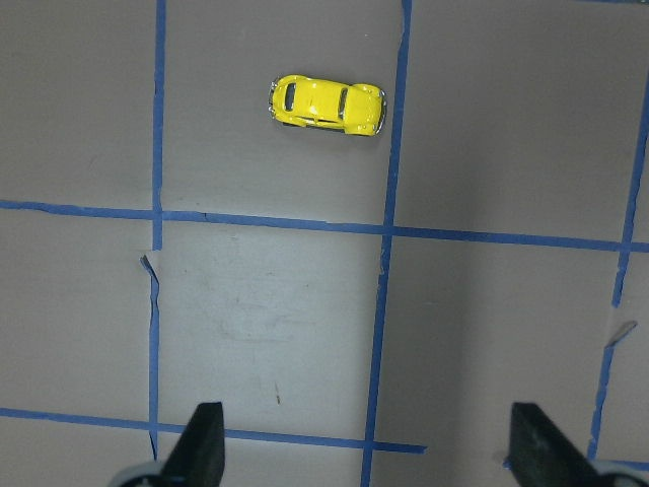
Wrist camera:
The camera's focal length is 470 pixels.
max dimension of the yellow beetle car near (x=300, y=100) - 4.4 inches
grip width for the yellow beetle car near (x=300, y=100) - 1.7 inches
